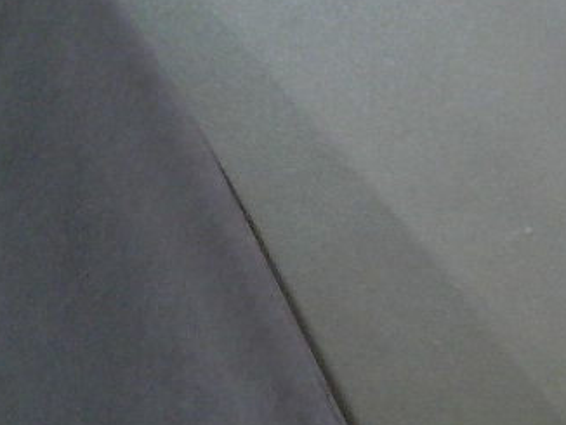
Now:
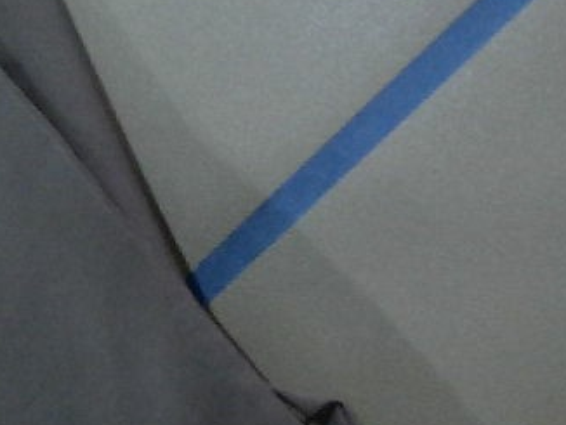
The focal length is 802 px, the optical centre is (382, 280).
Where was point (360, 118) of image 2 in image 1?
out of view
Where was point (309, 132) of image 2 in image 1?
out of view
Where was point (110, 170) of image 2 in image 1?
out of view
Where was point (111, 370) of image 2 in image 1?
out of view
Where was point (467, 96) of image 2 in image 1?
out of view
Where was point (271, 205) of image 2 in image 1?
out of view
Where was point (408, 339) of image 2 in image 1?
out of view
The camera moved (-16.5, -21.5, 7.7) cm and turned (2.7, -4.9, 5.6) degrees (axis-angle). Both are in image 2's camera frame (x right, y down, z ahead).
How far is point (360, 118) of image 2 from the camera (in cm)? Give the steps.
Same point in image 1: out of view, so can't triangulate
Depth by eye ≈ 20.5 cm
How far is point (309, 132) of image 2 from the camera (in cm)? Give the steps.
Same point in image 1: out of view, so can't triangulate
Depth by eye ≈ 20.8 cm
